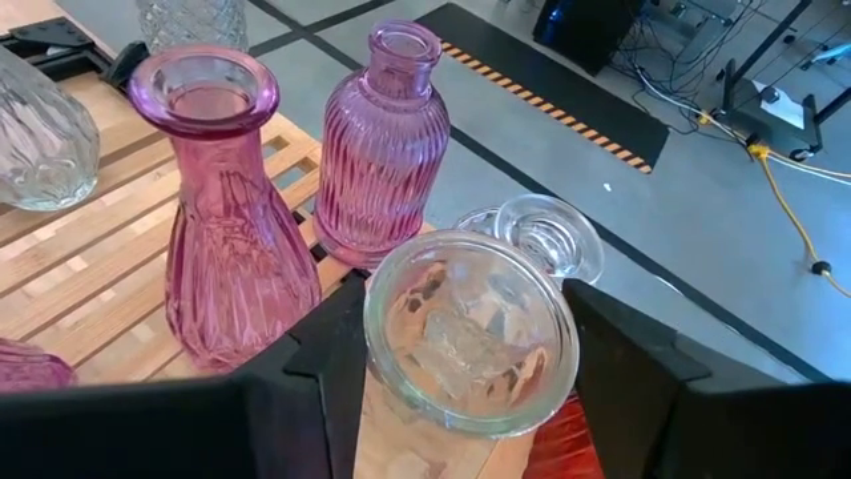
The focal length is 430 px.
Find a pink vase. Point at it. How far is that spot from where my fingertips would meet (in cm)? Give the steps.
Where the fingertips would meet: pixel (465, 313), depth ≈ 10.9 cm
Pink vase: pixel (386, 140), depth ≈ 19.8 cm
Ahead = object depth - fingertip depth = 19.8 - 10.9 = 8.9 cm
Right of the fingertips ≈ -2.8 cm
Down from the fingertips ≈ -6.4 cm
Distance = √(ahead² + right² + down²) = √(8.9² + (-2.8)² + (-6.4)²) = 11.3 cm
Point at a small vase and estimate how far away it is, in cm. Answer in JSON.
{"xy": [181, 21], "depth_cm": 23.3}
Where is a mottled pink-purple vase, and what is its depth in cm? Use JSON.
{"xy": [33, 371], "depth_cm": 15.1}
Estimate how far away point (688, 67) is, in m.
2.759
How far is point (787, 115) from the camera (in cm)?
259.3
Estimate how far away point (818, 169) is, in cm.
251.6
